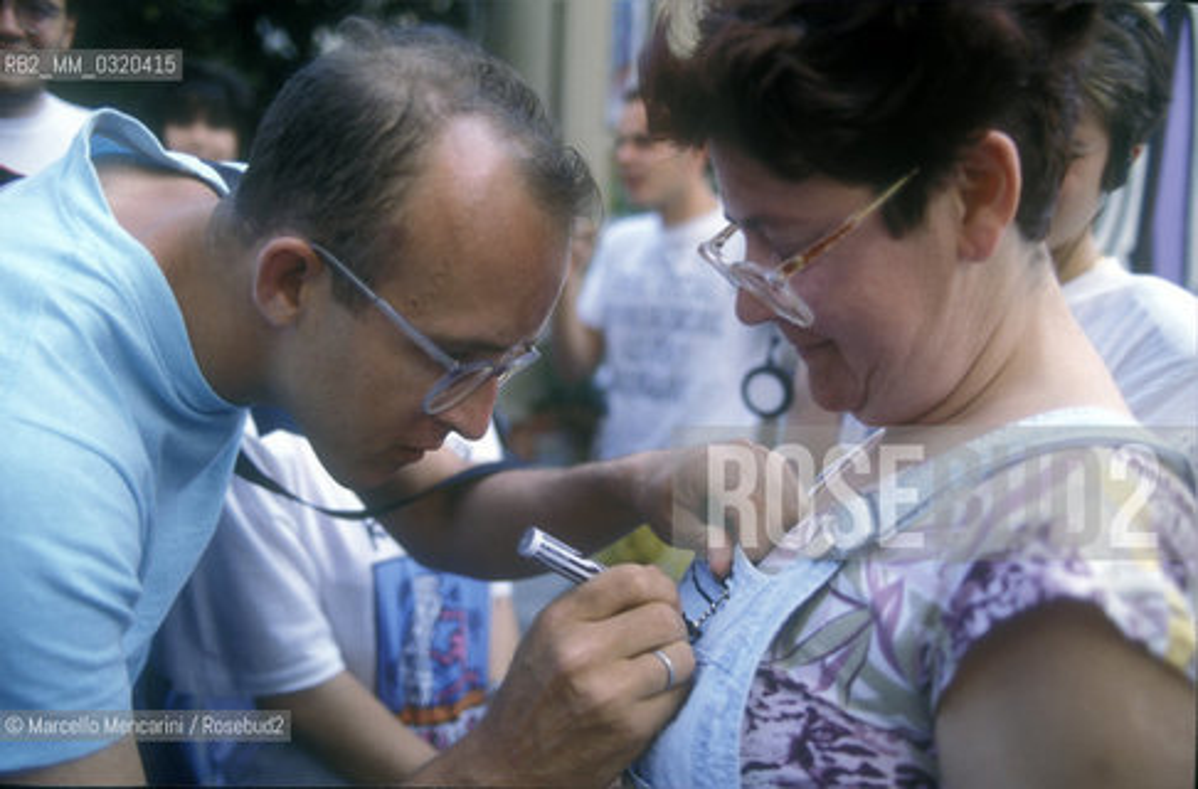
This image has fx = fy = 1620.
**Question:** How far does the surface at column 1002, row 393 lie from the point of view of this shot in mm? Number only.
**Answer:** 813

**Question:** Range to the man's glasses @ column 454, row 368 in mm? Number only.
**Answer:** 937

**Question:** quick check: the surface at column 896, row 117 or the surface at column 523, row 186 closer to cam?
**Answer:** surface at column 896, row 117

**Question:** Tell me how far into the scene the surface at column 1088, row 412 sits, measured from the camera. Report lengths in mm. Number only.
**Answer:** 772

